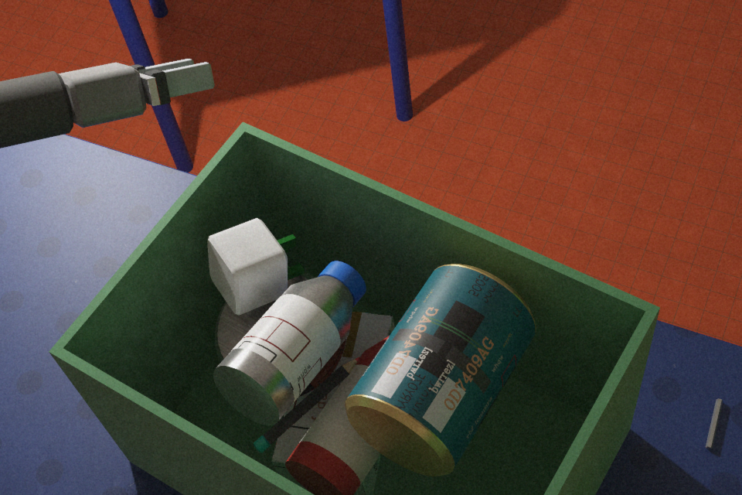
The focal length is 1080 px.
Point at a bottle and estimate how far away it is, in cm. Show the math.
Position in the image: (290, 344)
Endpoints: (235, 408), (352, 268)
Apparent size = sqrt((352 - 235)^2 + (408 - 268)^2) = 182 px
Physical size: about 11.4 cm
Distance from the camera = focal length * physical size / apparent size = 1080 * 11.4 / 182 = 67.6 cm
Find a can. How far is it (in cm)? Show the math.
Position in the image: (441, 369)
Endpoints: (385, 455), (502, 280)
Apparent size = sqrt((502 - 385)^2 + (455 - 280)^2) = 211 px
Physical size: about 12.6 cm
Distance from the camera = focal length * physical size / apparent size = 1080 * 12.6 / 211 = 64.5 cm
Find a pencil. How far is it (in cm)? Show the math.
Position in the image: (304, 406)
Endpoints: (256, 449), (359, 358)
Apparent size = sqrt((359 - 256)^2 + (449 - 358)^2) = 137 px
Physical size: about 8.5 cm
Distance from the camera = focal length * physical size / apparent size = 1080 * 8.5 / 137 = 67.0 cm
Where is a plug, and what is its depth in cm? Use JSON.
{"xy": [250, 265], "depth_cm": 67.8}
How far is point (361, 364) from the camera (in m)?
0.688
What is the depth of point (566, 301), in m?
0.663
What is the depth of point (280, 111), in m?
1.863
